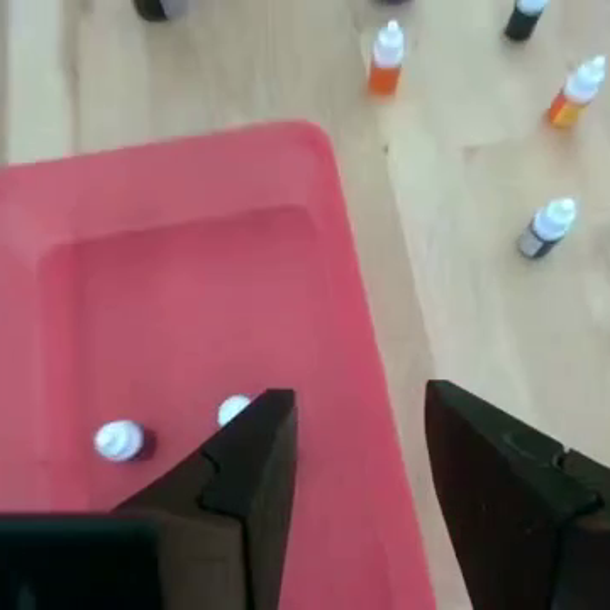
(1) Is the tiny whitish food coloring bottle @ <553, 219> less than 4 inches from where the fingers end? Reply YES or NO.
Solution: NO.
